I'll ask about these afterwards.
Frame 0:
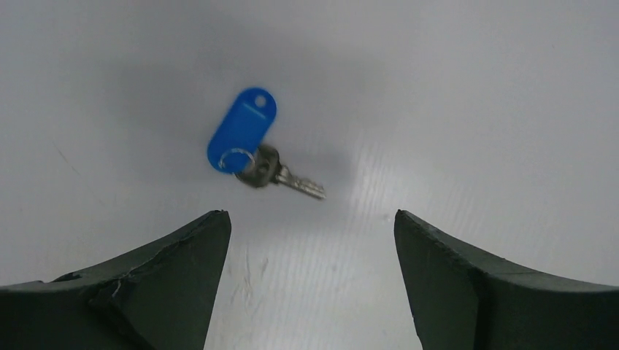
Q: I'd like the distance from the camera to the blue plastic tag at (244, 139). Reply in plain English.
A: That's 181 mm.
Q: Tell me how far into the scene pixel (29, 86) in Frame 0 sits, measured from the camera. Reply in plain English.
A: Pixel (29, 86) in Frame 0 sits about 172 mm away.
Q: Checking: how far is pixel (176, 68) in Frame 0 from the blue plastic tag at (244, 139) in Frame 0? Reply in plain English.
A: Roughly 55 mm.
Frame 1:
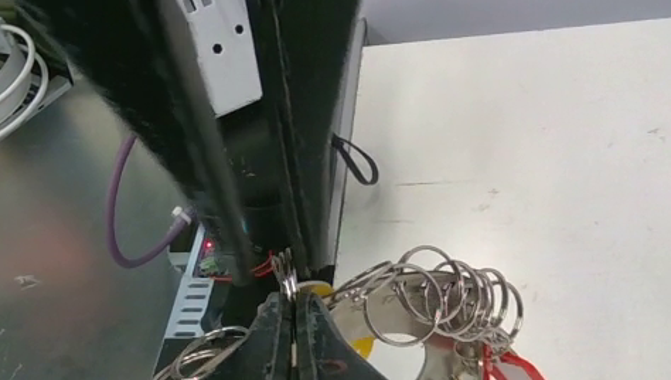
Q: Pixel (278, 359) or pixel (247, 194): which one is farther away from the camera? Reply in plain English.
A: I think pixel (247, 194).
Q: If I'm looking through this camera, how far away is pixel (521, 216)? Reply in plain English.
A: 478 mm from the camera.
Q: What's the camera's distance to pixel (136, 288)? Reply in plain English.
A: That's 496 mm.
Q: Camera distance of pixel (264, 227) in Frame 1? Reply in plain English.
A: 131 mm or so.
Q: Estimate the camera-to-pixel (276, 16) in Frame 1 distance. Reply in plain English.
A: Pixel (276, 16) in Frame 1 sits about 95 mm away.
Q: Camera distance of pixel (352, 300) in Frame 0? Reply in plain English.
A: Pixel (352, 300) in Frame 0 sits about 222 mm away.
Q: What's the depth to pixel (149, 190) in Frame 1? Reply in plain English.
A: Roughly 575 mm from the viewpoint.
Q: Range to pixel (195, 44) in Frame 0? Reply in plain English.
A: Maybe 177 mm.
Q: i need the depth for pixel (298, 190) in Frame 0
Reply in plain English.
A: Looks like 201 mm.
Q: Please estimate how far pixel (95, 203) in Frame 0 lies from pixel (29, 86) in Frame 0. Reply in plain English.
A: Somewhere around 72 mm.
